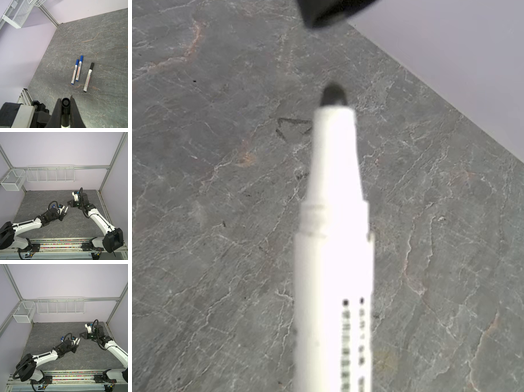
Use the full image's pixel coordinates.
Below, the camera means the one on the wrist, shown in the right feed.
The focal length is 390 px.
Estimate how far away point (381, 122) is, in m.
0.464
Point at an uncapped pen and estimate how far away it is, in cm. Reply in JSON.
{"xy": [333, 328], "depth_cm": 5.9}
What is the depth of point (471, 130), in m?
0.508
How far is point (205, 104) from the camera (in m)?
0.397
